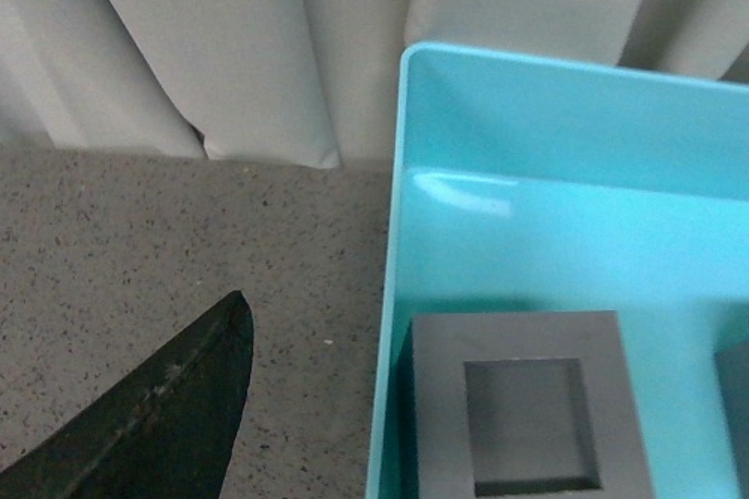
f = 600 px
Operator: how far ahead along the gripper direction is the blue box at column 562, row 186
Tell me briefly.
Robot: Still 26.1 cm.
Operator: Relative to where the hand is now, is the blue box at column 562, row 186 left or right? Tell me briefly.
Robot: Right, no doubt.
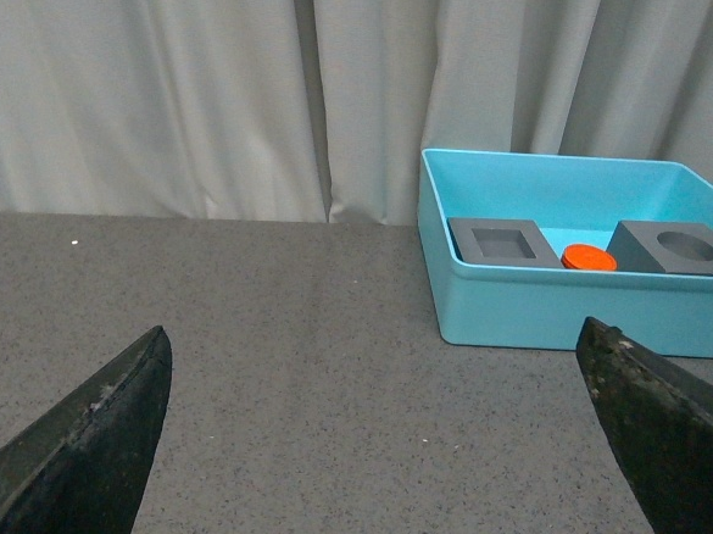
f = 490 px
Operator: how far ahead along the gripper direction is the blue box at column 551, row 305
Tell me briefly.
Robot: Still 26.6 cm.
Operator: Relative to where the hand is now, is the blue box at column 551, row 305 left or right? Tell me briefly.
Robot: Right, no doubt.
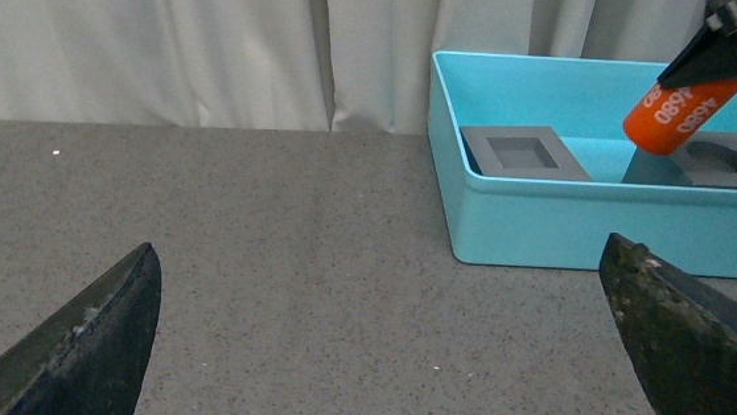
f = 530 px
Operator: how far ahead along the gripper direction is the blue box at column 505, row 220
Tell me briefly.
Robot: Still 27.0 cm.
Operator: Relative to where the hand is now, is the blue box at column 505, row 220 left or right? Tell me briefly.
Robot: Right, no doubt.
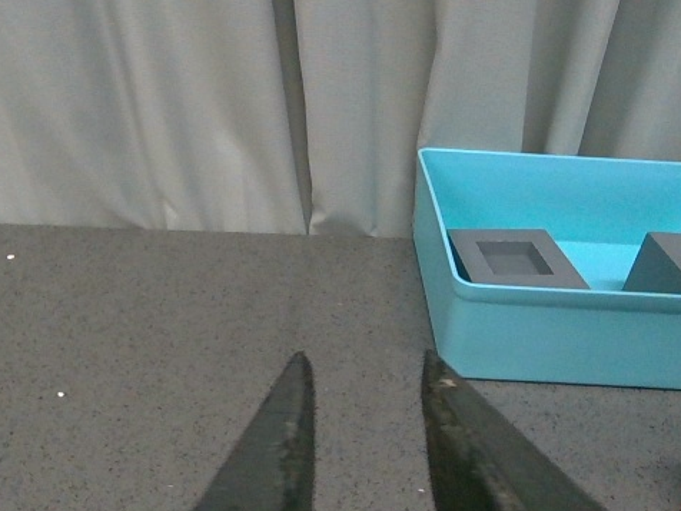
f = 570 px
Operator: how far ahead along the gripper direction is the blue box at column 604, row 334
Tell me briefly.
Robot: Still 26.5 cm.
Operator: Relative to where the hand is now, is the blue box at column 604, row 334 left or right? Tell me briefly.
Robot: Right, no doubt.
